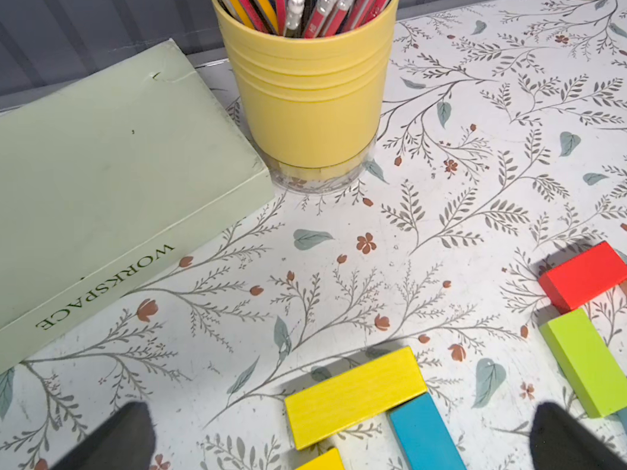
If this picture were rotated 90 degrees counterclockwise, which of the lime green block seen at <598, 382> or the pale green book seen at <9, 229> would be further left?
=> the pale green book
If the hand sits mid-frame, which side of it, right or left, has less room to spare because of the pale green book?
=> left
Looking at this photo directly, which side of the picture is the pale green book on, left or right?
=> left
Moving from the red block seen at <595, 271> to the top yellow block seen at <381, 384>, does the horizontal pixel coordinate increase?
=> no
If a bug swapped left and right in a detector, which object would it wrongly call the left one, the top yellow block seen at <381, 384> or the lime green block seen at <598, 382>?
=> the lime green block
